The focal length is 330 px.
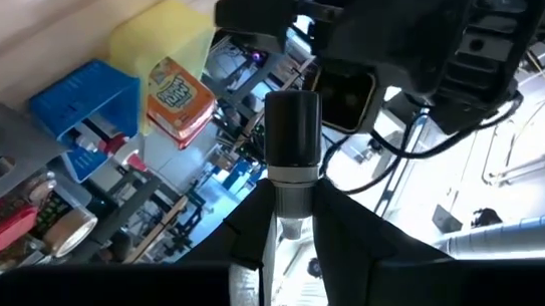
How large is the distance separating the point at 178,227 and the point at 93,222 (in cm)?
302.4

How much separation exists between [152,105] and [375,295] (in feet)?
1.38

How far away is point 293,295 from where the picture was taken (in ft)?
11.03

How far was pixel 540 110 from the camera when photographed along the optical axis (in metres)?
3.19

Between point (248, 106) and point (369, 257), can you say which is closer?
point (369, 257)

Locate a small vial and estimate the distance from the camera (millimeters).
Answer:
(291, 159), 97 millimeters

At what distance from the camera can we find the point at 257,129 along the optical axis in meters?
3.65

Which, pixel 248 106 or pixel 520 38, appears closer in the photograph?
pixel 520 38

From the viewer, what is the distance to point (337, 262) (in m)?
0.08

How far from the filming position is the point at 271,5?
0.579 feet

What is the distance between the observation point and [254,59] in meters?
3.73

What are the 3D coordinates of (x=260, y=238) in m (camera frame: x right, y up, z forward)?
(-0.003, -0.018, 0.068)

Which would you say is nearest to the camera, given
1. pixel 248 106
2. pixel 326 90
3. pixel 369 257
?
pixel 369 257

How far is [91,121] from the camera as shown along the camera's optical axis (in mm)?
390

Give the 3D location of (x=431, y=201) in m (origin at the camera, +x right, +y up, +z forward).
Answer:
(1.504, -0.457, 3.132)

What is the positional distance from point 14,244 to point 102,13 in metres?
0.26

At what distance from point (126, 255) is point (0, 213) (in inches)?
113.26

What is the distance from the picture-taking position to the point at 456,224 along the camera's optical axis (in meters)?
2.74
